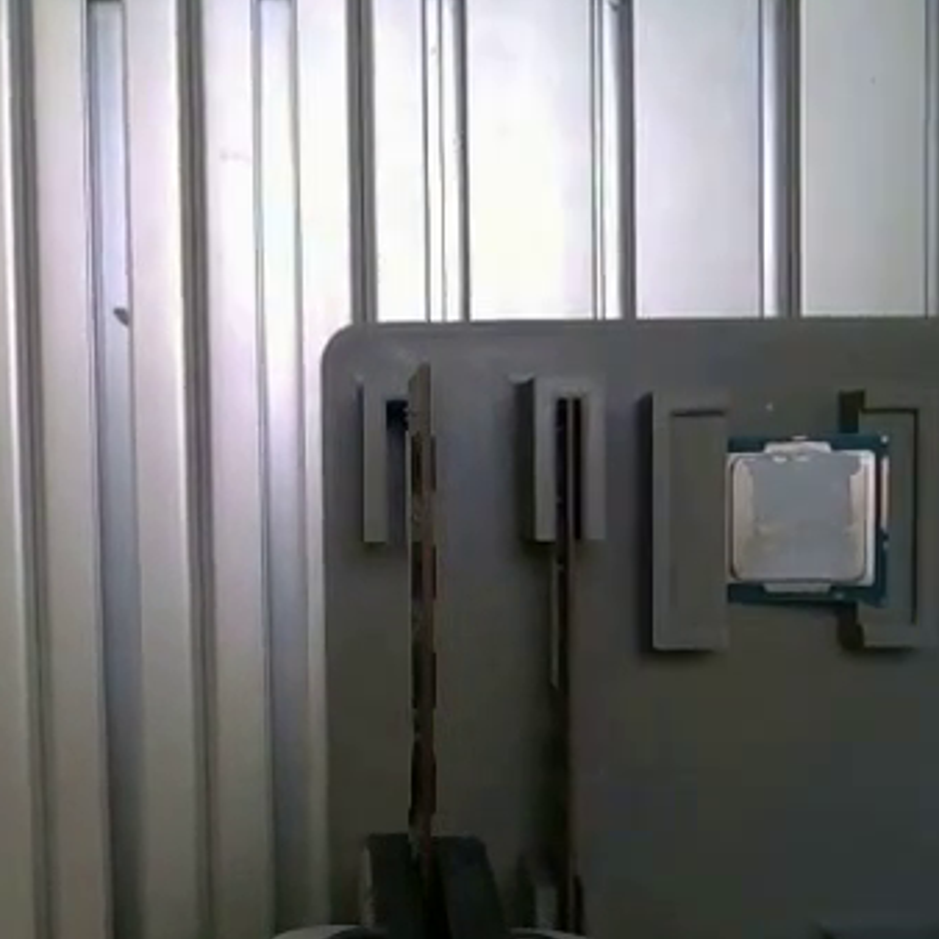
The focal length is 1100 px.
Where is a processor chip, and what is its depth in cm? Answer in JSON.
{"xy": [807, 493], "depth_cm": 24.3}
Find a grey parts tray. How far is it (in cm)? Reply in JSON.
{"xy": [790, 770], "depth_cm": 25.6}
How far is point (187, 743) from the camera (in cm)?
26.2
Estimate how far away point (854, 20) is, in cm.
25.3
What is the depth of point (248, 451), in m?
0.259
